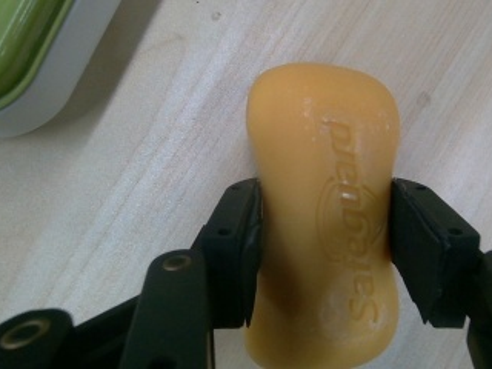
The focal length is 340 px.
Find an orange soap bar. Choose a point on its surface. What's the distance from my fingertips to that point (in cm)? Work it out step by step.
Where the fingertips would meet: at (322, 206), depth ≈ 11.4 cm
Orange soap bar: at (323, 120), depth ≈ 8.0 cm
Forward = object depth − fingertip depth = 8.0 − 11.4 = -3.4 cm
Right of the fingertips ≈ -0.2 cm
Down from the fingertips ≈ -2.3 cm
Distance = √(forward² + right² + down²) = √((-3.4)² + (-0.2)² + (-2.3)²) = 4.1 cm
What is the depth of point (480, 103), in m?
0.14
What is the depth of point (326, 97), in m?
0.08
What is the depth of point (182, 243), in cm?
11.5
